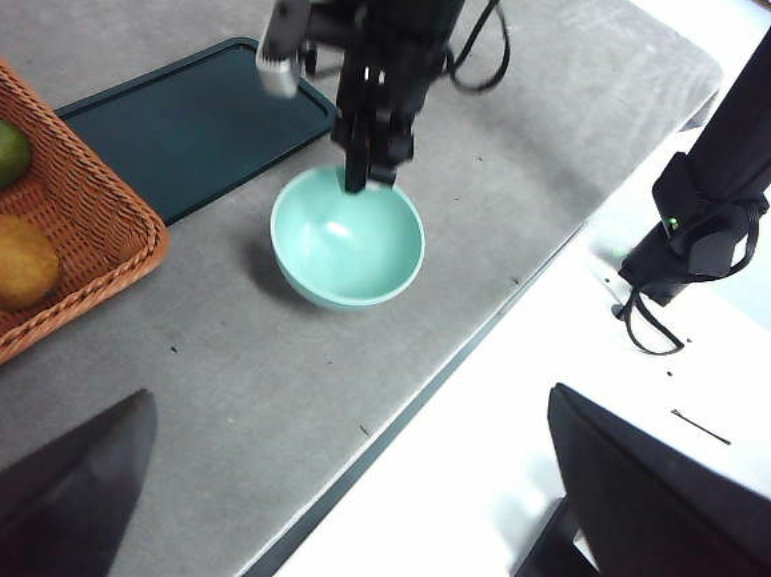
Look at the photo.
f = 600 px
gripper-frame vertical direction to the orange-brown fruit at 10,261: down
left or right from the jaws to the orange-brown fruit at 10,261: left
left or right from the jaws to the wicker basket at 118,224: left
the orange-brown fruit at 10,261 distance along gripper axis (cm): 28.6
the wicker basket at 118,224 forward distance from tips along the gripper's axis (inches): 13.5
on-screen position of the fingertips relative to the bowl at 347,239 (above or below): below
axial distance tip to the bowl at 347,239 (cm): 39.8
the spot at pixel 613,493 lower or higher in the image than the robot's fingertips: lower
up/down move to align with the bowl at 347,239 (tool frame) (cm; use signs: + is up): -9.9
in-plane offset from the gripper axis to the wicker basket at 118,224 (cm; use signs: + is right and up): (-18.3, -6.9)
